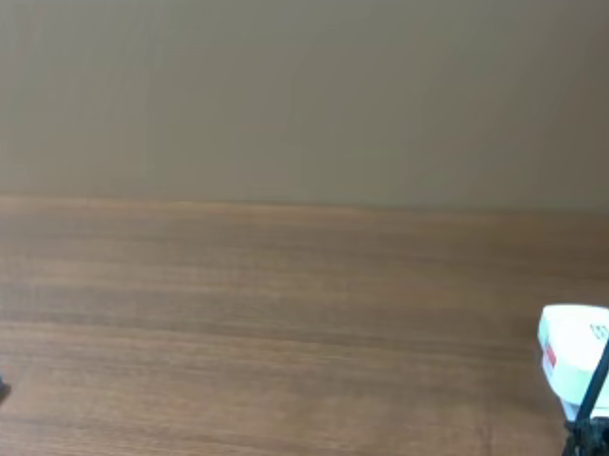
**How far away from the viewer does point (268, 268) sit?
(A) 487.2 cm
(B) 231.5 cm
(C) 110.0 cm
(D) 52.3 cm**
(D) 52.3 cm

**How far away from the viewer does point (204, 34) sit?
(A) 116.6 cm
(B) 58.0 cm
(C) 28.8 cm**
(B) 58.0 cm

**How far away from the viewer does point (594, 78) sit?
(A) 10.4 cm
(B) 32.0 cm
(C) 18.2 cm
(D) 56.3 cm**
(D) 56.3 cm

